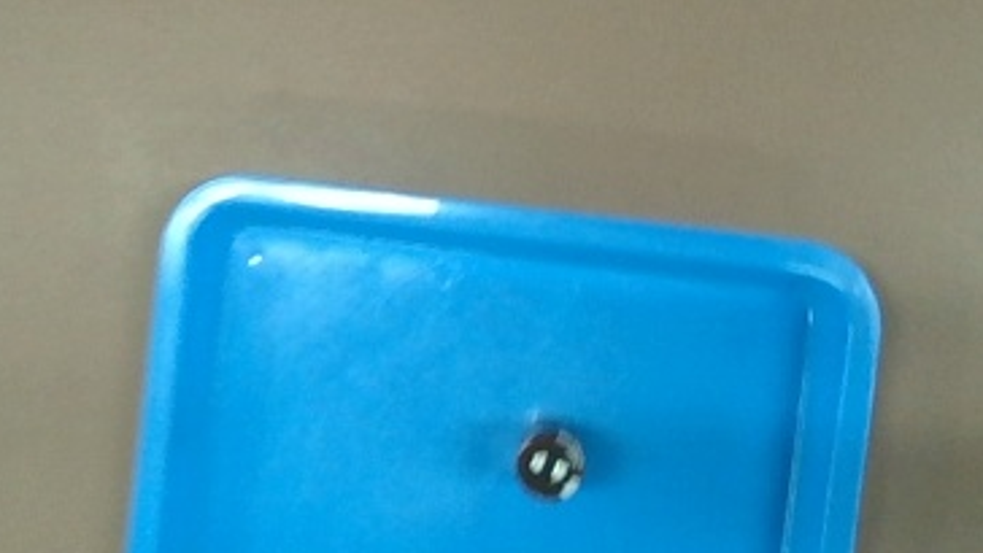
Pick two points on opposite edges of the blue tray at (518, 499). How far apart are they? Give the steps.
Actual size ≈ 33.6 cm
Endpoints: (137, 455), (853, 539)
Apparent size = √((853 - 137)² + (539 - 455)²) = 721 px
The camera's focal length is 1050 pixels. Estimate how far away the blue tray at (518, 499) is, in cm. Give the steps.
Distance = focal length · actual size / apparent size = 1050 · 33.6 / 721 = 48.9 cm
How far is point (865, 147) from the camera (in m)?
0.496
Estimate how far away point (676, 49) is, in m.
0.504
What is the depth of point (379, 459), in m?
0.515
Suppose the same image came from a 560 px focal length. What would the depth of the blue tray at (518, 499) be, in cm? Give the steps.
Distance = focal length · actual size / apparent size = 560 · 33.6 / 721 = 26.1 cm
